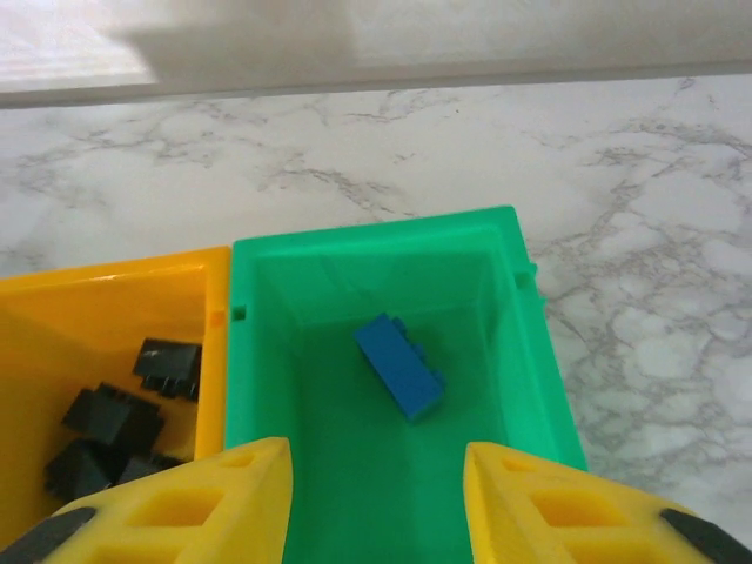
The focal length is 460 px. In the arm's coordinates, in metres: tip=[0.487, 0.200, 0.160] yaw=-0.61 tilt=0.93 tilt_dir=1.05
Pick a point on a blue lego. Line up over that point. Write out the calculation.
Blue lego: at (416, 387)
Spot straight below the gripper: (415, 503)
Error right in the picture ≈ 0.005 m
Error up in the picture ≈ 0.046 m
Picture right, in the arm's axes = (cos(yaw), sin(yaw)) = (cos(-0.61), sin(-0.61)) = (0.820, -0.573)
Picture up, in the arm's axes = (-sin(yaw), cos(yaw)) = (0.573, 0.820)
Move = error right * picture right + error up * picture up = 0.005 * (0.820, -0.573) + 0.046 * (0.573, 0.820) = (0.030, 0.035) m
Goal = tip + move = (0.487, 0.200) + (0.030, 0.035) = (0.517, 0.235) m
Distance to move = sqrt(0.030^2 + 0.035^2) = 0.046 m
Lined up to begin with (within 0.02 m)? 0.046 >= 0.02, so no
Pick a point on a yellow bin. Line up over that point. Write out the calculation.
Yellow bin: at (76, 323)
Spot straight below the gripper: (415, 503)
Error right in the picture ≈ -0.163 m
Error up in the picture ≈ 0.079 m
Picture right, in the arm's axes = (cos(yaw), sin(yaw)) = (cos(-0.61), sin(-0.61)) = (0.820, -0.573)
Picture up, in the arm's axes = (-sin(yaw), cos(yaw)) = (0.573, 0.820)
Move = error right * picture right + error up * picture up = -0.163 * (0.820, -0.573) + 0.079 * (0.573, 0.820) = (-0.088, 0.158) m
Goal = tip + move = (0.487, 0.200) + (-0.088, 0.158) = (0.399, 0.358) m
Distance to move = sqrt((-0.088)^2 + 0.158^2) = 0.181 m
Lined up to begin with (within 0.02 m)? 0.181 >= 0.02, so no
